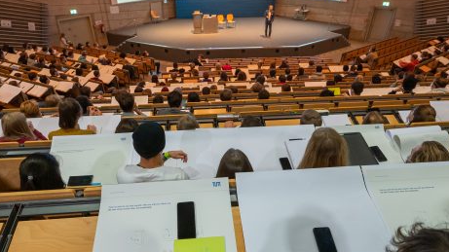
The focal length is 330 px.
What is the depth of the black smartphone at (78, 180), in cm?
240.4
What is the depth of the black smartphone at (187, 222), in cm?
159.5
